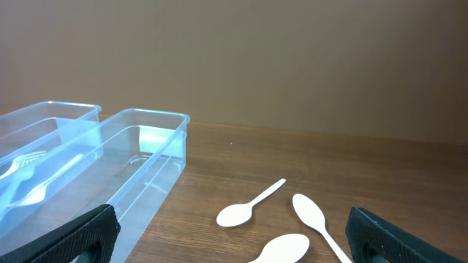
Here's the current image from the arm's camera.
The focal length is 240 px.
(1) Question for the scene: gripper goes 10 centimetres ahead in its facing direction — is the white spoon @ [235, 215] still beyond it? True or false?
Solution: true
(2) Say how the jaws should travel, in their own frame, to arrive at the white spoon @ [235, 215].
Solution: 0.3 centimetres right, 17.9 centimetres down, 18.6 centimetres forward
